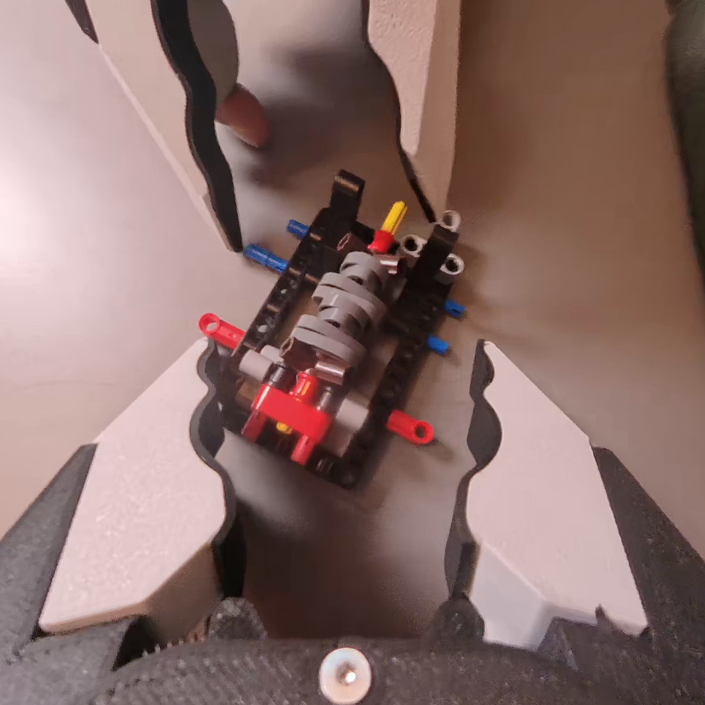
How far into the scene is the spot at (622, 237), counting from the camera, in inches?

7.2 inches.

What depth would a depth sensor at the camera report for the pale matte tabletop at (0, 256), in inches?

6.1 inches.

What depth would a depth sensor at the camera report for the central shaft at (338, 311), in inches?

5.2 inches.

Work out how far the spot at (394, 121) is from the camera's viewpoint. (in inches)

7.4 inches.

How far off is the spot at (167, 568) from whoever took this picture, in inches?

2.5 inches.

